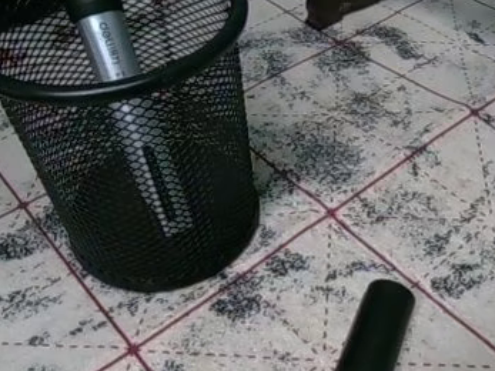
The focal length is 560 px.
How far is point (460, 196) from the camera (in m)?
0.255
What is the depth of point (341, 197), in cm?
25.6
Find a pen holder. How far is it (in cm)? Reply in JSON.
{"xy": [113, 122], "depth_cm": 16.0}
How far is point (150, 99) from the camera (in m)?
0.159
